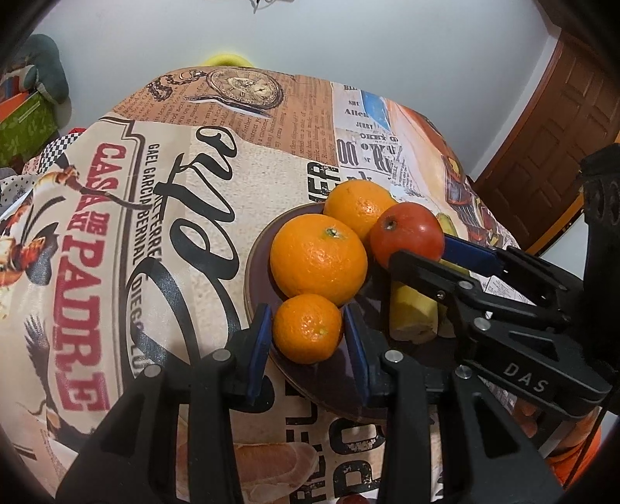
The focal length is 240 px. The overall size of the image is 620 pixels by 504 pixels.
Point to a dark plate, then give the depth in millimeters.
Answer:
(260,248), 158 millimeters

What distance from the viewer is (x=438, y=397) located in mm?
62

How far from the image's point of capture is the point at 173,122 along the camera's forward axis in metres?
0.216

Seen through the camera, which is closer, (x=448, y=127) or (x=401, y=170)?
(x=401, y=170)

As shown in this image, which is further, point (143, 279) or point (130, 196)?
point (130, 196)

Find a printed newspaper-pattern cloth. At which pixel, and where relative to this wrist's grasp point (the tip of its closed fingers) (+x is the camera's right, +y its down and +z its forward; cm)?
(116,240), offset (-14.8, -4.1, 0.7)

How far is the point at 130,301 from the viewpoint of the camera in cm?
11.9

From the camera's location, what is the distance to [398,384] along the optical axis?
2.41 inches

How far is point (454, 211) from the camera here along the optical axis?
29.3 cm

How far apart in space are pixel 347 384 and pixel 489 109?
6.703 ft

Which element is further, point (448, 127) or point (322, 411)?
point (448, 127)

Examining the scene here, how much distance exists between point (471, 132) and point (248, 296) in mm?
1993

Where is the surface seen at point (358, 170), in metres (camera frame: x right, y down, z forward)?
(0.062, -0.103, 0.293)

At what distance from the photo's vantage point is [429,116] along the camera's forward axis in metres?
1.232

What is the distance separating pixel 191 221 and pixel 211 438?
5.99 inches

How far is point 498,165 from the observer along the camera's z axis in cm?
147.0

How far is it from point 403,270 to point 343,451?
116 mm

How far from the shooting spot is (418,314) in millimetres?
134

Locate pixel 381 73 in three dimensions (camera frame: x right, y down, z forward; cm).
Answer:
(36.6, -91.9, 96.0)

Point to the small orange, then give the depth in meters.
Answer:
(307, 328), 0.103 meters
